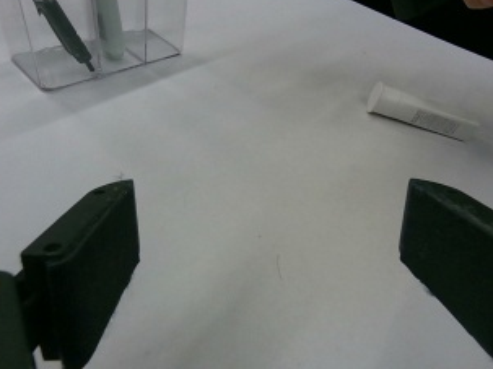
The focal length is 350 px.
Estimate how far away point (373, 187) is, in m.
0.24
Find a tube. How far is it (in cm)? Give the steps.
Pixel: (418, 111)
Edges: (369, 95), (470, 137)
Size in the image = √((470 − 369)² + (137 − 95)²) = 109 px
Actual size ≈ 9.3 cm
Distance = focal length × actual size ÷ size in the image = 350 × 9.3 ÷ 109 = 29.9 cm
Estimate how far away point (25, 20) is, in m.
0.21
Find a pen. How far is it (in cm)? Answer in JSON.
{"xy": [61, 20], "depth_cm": 22.3}
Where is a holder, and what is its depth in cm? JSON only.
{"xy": [93, 34], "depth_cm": 24.5}
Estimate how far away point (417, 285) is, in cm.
19.2
